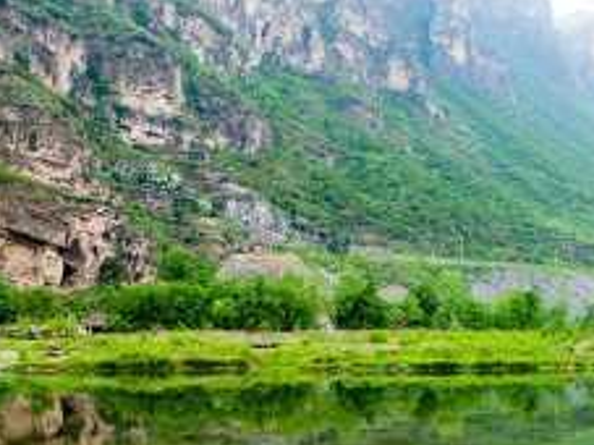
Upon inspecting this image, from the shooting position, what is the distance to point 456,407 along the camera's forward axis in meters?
51.5

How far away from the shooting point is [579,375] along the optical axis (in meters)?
76.4

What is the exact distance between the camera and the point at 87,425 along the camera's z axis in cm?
4327

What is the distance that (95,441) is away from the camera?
37850 millimetres

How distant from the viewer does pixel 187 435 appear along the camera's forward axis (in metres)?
39.7

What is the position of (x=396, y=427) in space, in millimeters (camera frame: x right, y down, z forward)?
(3856, 7975, 42424)

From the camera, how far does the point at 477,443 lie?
122 feet

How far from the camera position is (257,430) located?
41586 mm

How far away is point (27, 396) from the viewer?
190 feet

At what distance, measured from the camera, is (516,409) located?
1970 inches
